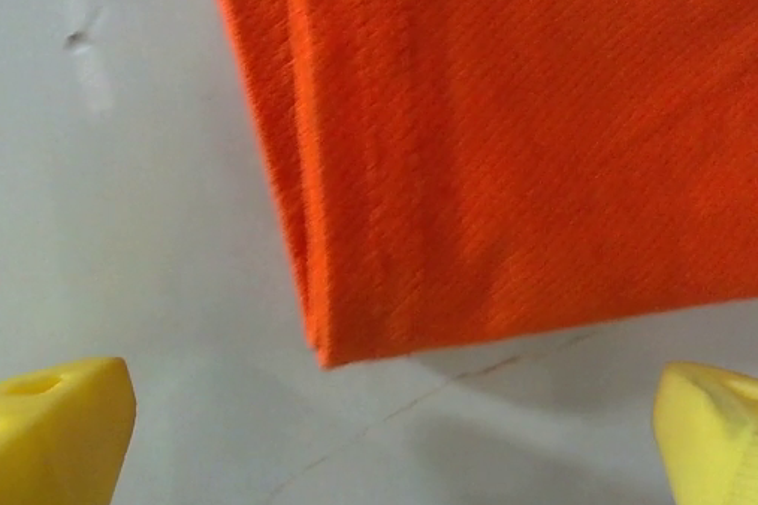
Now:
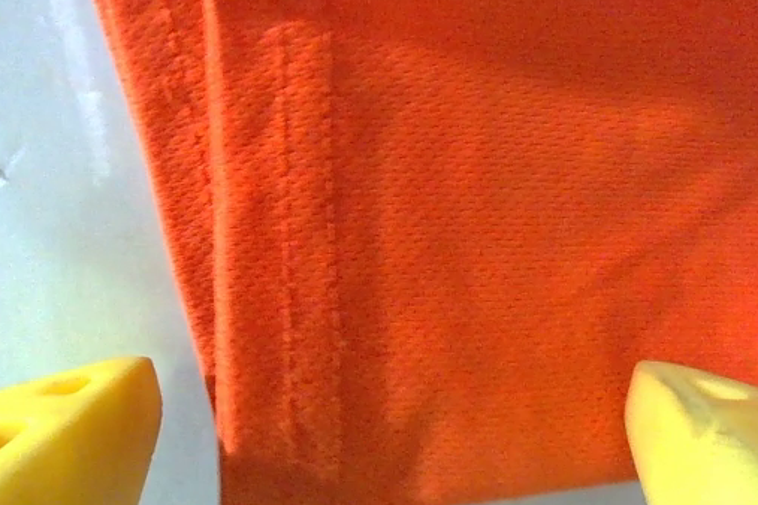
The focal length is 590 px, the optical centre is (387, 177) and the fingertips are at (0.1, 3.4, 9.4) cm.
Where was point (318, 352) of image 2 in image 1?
[398, 190]
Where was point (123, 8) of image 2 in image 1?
out of view
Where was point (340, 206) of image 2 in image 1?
[414, 56]
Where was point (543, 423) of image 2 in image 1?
[602, 260]
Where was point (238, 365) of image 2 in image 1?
[327, 203]
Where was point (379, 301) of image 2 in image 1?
[452, 144]
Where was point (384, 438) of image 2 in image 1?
[461, 269]
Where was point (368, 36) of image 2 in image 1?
out of view
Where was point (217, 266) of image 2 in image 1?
[299, 116]
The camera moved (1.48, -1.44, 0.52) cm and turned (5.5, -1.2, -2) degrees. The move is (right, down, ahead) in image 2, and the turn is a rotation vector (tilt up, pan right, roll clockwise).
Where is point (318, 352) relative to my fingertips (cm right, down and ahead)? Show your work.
Same point in image 1: (398, 190)
Lens distortion: small
With the camera's turn undone = (398, 190) rotated by (-5.5, 1.2, 2) degrees = (409, 248)
Disparity in y = 248 - 352 = -104 px
Pixels from centre = 248 - 177 = 71 px
Depth = (focal length * move down - pixels from centre * move ahead) / disparity = (590 * (-1.44) - 71 * 0.52) / (-104) = (-849.6 - 36.92) / (-104) = -886.52 / (-104) = 8.5 cm
Right of the camera = (x - centre x) * depth / focal length = (318 - 387) * 8.5 / 590 = -1.0 cm
Down from the camera = (y - centre y) * depth / focal length = (352 - 177) * 8.5 / 590 = 2.5 cm
Offset = (right, down, depth) - fingertips = (-1.0, 2.5, 8.5) - (0.1, 3.4, 9.4) = (-1.1, -0.9, -0.9) cm
Between the fingers? maybe
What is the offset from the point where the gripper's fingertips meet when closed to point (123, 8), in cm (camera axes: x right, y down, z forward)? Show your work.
Same point in image 1: out of view, so can't triangulate
Depth by eye ~ 8.2 cm
Right of the camera = (x - centre x) * depth / focal length = (123 - 387) * 8.2 / 590 = -3.7 cm
Down from the camera = (y - centre y) * depth / focal length = (8 - 177) * 8.2 / 590 = -2.3 cm
Offset = (right, down, depth) - fingertips = (-3.7, -2.3, 8.2) - (0.1, 3.4, 9.4) = (-3.8, -5.7, -1.2) cm
Between the fingers? no
